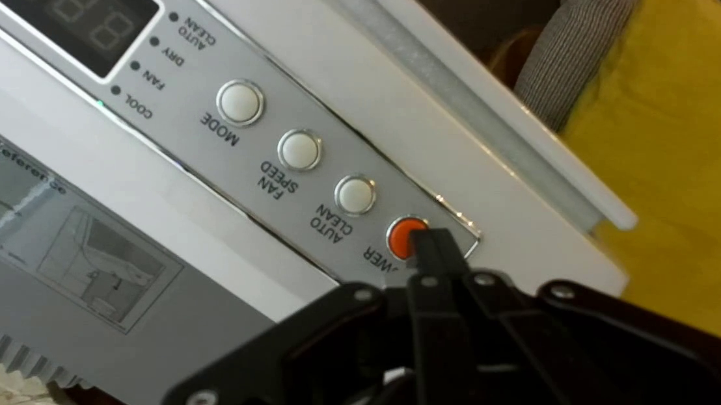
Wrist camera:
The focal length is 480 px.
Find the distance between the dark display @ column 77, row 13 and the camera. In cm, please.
14.5
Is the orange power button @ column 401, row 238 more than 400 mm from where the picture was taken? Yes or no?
No.
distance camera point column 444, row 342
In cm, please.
9.5
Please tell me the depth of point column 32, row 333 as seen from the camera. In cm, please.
22.4
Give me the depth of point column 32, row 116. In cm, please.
14.9
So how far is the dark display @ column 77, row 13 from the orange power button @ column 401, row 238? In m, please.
0.130
